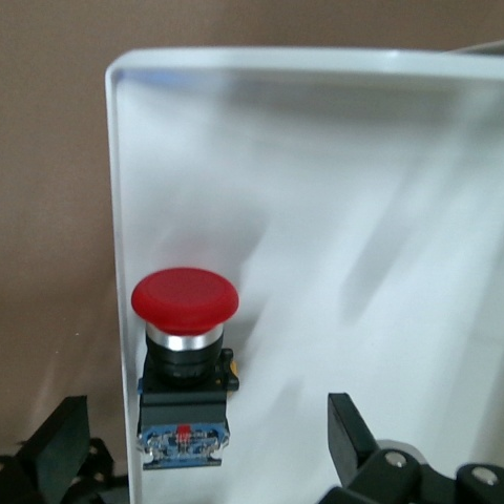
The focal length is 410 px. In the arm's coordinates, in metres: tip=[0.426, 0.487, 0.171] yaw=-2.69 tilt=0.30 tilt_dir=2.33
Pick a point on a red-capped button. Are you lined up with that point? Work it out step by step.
Red-capped button: pixel (184, 301)
Spot straight below the gripper: (207, 396)
Offset right in the image ≈ -0.007 m
Offset up in the image ≈ 0.042 m
Image right, in the arm's axes = (cos(yaw), sin(yaw)) = (cos(-2.69), sin(-2.69)) = (-0.900, -0.436)
Image up, in the arm's axes = (-sin(yaw), cos(yaw)) = (0.436, -0.900)
Move = offset right × image right + offset up × image up = -0.007 × (-0.900, -0.436) + 0.042 × (0.436, -0.900) = (0.025, -0.035) m
New position = tip + move = (0.426, 0.487) + (0.025, -0.035) = (0.451, 0.452) m
Length of the move = √(0.025² + (-0.035)²) = 0.043 m
Lined up (within 0.02 m)? 0.043 ≥ 0.02, so no
